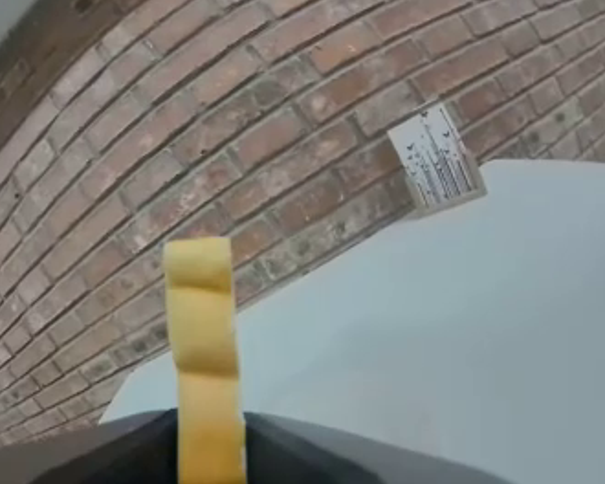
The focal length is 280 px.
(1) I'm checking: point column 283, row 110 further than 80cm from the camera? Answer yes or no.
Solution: no
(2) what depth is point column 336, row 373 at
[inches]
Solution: Depth: 9.4in.
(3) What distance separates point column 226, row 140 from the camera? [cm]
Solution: Estimated at 40.0cm.
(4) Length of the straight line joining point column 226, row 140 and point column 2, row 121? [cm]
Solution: About 44.4cm.
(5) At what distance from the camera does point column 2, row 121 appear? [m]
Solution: The depth is 0.314m.
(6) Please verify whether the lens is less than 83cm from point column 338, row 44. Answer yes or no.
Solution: yes
